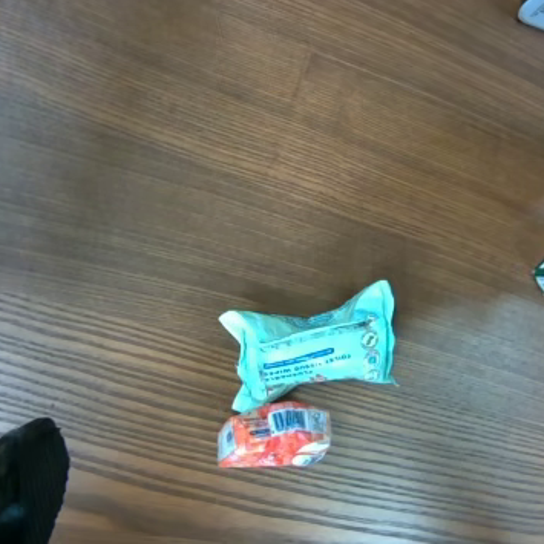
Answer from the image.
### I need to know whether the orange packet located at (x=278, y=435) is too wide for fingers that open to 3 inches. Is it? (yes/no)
no

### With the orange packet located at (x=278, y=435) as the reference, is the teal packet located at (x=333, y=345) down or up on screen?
up

